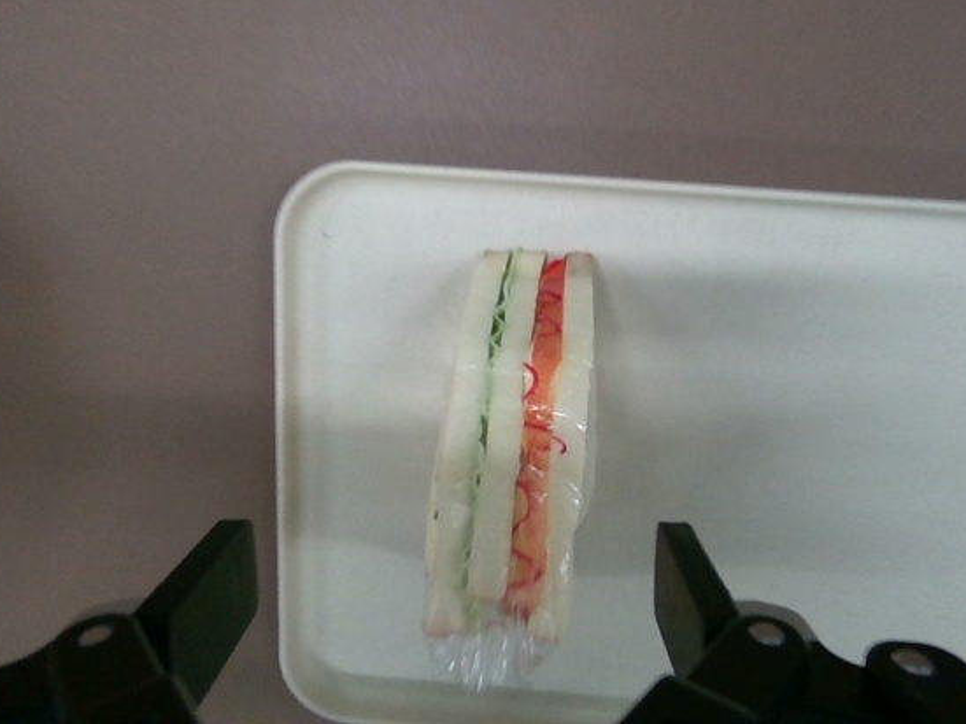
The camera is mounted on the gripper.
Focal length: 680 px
Input: How far sideways, vertically and forward or back is the sandwich at x=511, y=444 from the tool tip (m)?
Output: 0.012 m right, 0.000 m up and 0.057 m forward
Input: The cream tray at x=821, y=409 — depth (m)?
Output: about 0.295 m
Input: In this picture, the cream tray at x=821, y=409 is left of the gripper or right?
Output: right
